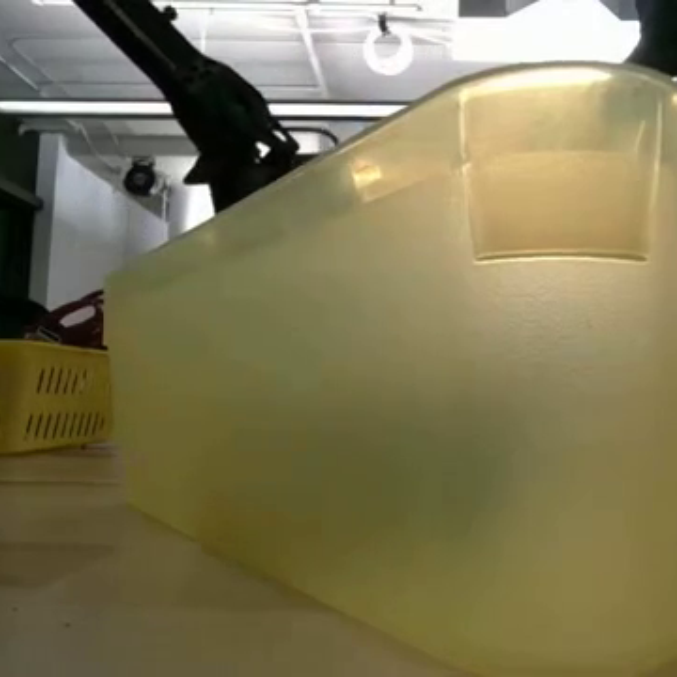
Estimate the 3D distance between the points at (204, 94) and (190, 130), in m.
0.051
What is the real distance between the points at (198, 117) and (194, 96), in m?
0.021
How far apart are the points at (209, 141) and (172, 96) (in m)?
0.048
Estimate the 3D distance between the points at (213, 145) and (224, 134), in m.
0.031
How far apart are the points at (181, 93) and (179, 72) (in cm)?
1.7
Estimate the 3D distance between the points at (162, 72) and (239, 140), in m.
0.082
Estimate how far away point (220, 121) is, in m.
0.516
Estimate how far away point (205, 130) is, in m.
0.532
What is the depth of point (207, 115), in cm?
51.2
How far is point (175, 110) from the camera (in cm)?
54.4
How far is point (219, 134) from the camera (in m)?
0.522
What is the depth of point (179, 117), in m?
0.549
